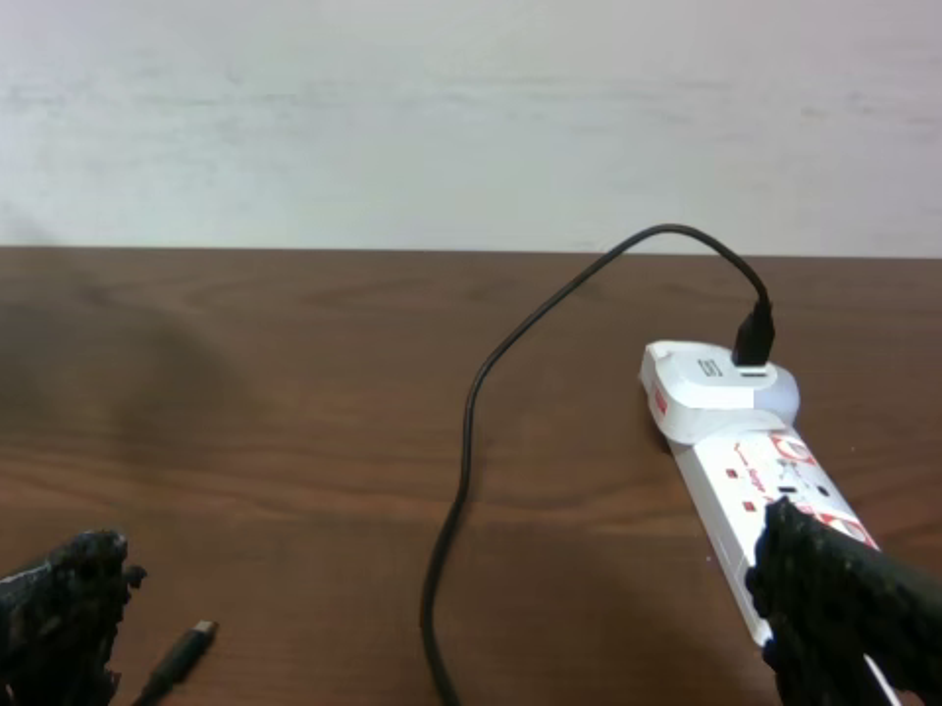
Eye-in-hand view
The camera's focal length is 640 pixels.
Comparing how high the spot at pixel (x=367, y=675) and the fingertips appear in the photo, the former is lower.
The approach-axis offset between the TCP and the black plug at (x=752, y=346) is 8.6 inches.
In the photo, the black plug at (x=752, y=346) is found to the right of the gripper.
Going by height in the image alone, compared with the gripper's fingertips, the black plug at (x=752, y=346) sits higher.
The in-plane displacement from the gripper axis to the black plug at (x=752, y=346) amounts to 6.6 inches right and 2.3 inches down.
